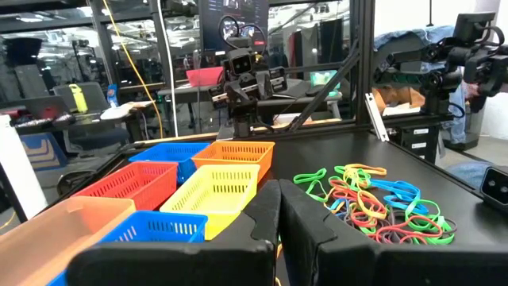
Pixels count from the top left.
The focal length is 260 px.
The sideways and vertical offset from the gripper's axis to the yellow basket seen at (x=216, y=193) is 8.6 cm to the left and 19.3 cm down.
Depth-wise, along the approach, the yellow basket seen at (x=216, y=193) lies in front of the fingers by 32.5 cm.
